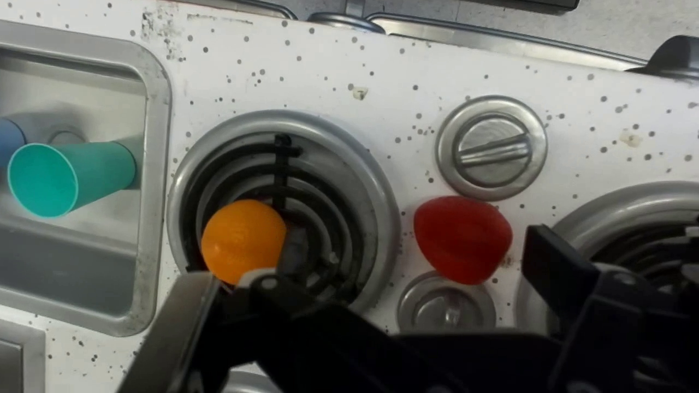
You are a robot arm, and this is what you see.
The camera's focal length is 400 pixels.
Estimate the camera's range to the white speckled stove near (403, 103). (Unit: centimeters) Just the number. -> 21.8
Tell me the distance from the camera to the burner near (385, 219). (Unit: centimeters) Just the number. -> 22.2
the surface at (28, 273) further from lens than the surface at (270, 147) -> yes
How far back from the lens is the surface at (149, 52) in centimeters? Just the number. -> 23.4
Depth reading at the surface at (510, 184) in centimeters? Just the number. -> 20.9
